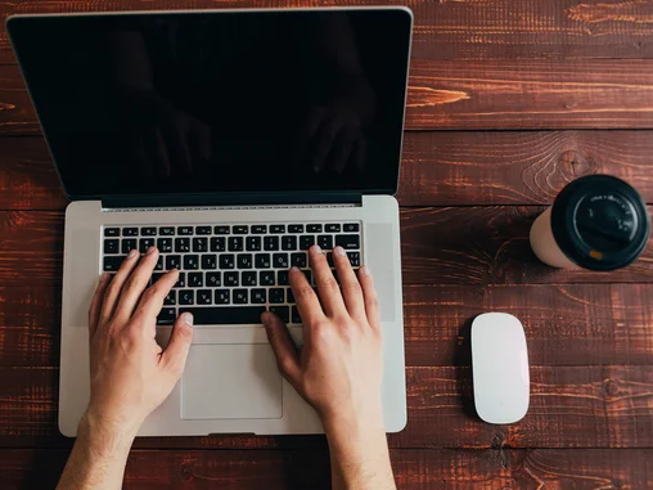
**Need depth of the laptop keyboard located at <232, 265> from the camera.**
37.2 inches

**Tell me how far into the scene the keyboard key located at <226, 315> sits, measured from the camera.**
36.9 inches

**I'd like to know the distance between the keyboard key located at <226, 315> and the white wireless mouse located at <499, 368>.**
11.3 inches

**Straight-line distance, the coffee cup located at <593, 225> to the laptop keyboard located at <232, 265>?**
14.1 inches

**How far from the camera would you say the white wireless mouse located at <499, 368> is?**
37.0 inches

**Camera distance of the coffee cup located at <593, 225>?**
33.7 inches

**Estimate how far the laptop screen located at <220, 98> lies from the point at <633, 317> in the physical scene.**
19.3 inches

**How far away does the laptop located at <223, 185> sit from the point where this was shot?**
37.0 inches

